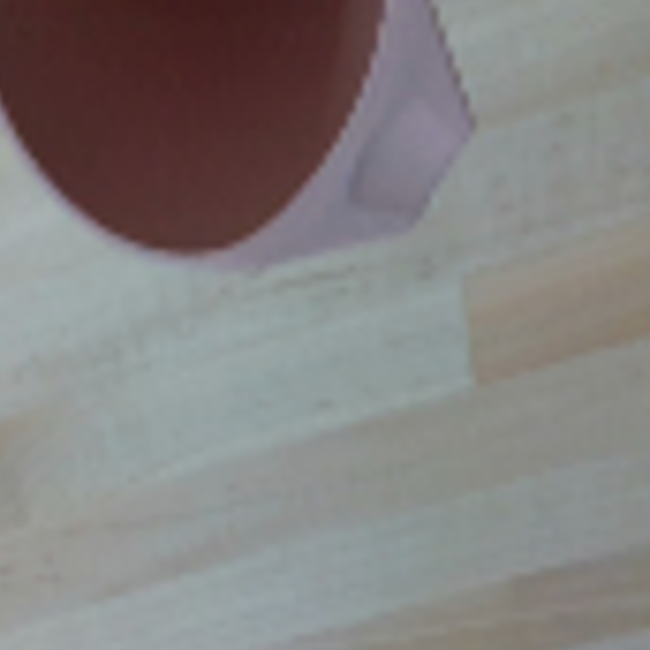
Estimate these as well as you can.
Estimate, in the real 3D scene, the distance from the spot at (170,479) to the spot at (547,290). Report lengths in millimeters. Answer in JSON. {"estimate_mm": 143}
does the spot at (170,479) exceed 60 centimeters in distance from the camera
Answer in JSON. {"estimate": false}
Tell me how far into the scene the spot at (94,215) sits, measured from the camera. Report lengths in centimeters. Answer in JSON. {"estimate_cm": 18.0}
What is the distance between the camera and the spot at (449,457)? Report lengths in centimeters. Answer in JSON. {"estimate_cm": 34.2}
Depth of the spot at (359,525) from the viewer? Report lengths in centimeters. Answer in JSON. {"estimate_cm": 35.3}
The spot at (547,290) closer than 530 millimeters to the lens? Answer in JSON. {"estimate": true}
